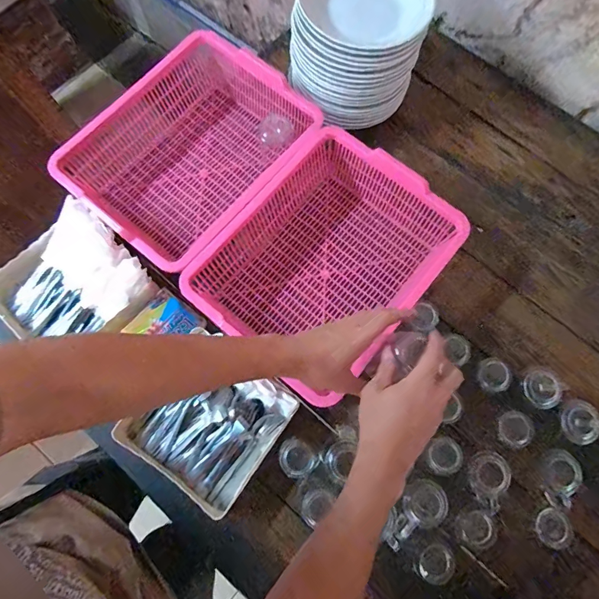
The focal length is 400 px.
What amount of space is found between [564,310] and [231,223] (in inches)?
23.73

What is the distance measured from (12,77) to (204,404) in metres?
1.629

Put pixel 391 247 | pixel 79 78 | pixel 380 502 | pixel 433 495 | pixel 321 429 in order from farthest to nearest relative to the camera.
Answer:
pixel 79 78 > pixel 391 247 > pixel 321 429 > pixel 433 495 > pixel 380 502

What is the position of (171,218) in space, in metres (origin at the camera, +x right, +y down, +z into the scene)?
(-0.243, -0.154, 0.772)

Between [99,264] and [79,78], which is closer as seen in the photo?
[99,264]

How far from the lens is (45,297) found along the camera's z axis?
0.698m

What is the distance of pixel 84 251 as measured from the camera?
26.03 inches

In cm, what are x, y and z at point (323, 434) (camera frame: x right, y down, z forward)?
(3.9, 21.8, 63.4)

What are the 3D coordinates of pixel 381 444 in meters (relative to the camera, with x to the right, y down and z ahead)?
(0.084, 0.148, 0.396)

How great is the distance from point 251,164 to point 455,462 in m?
0.625

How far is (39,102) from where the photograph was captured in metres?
1.698

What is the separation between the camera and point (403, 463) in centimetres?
39.4

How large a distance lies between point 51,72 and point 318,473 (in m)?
1.857

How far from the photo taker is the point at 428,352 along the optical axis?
44.0 cm

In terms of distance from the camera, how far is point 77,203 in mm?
671

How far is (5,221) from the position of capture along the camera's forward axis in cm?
107.6

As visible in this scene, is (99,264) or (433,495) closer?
(433,495)

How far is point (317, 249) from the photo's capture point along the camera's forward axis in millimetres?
723

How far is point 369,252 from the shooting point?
717 mm

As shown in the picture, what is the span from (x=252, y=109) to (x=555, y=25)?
0.622 meters

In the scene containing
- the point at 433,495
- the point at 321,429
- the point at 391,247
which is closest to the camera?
the point at 433,495

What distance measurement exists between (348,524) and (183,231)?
587 mm

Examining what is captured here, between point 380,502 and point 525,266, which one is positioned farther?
point 525,266
